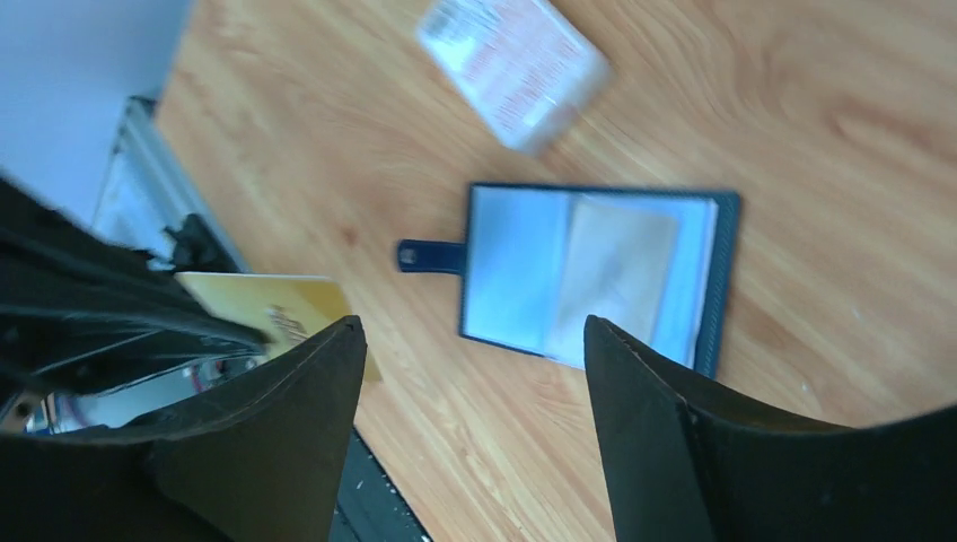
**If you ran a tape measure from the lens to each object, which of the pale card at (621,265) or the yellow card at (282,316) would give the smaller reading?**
the yellow card

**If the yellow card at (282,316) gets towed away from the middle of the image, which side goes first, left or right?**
left

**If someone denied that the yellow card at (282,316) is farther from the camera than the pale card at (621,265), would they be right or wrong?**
right

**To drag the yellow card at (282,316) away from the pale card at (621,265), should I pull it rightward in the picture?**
no

